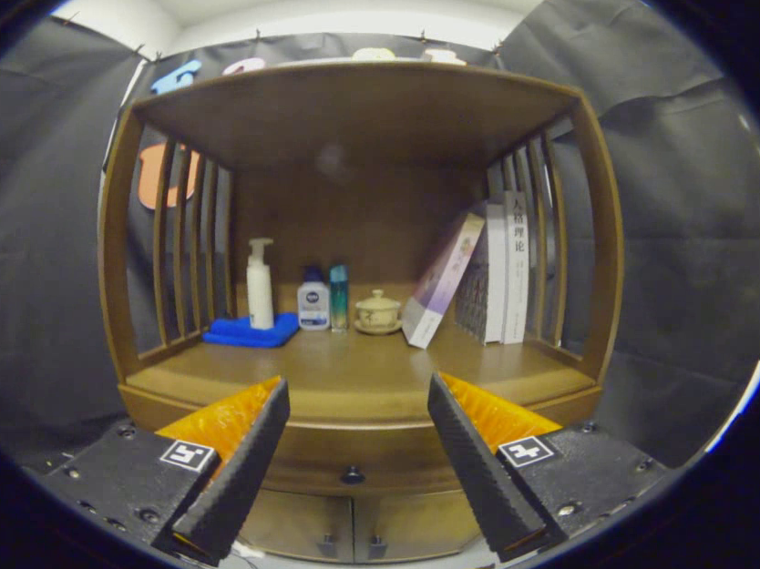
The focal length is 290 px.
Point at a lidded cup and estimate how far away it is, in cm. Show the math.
Pixel: (377, 311)
Opposite edges: (354, 312), (401, 312)
Span in the image = 401 - 354 = 47 px
Actual span: about 8.9 cm
Distance = focal length * actual span / span in the image = 290 * 8.9 / 47 = 54.9 cm
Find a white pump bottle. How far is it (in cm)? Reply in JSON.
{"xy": [260, 284], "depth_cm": 55.1}
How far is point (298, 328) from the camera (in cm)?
59.0
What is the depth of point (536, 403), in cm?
23.0
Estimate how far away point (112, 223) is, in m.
0.26
